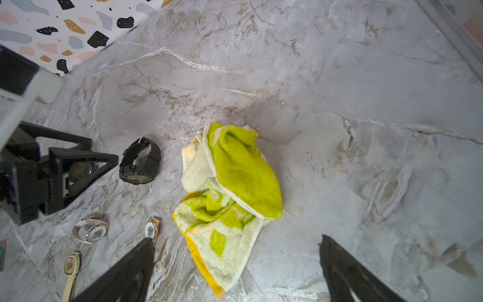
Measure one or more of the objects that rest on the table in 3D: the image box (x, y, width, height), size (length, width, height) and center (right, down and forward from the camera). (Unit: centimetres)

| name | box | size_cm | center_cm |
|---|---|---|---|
| green and white towel | [173, 123, 109, 176] | [19.6, 16.6, 7.6] | [-4.2, 6.0, 23.4] |

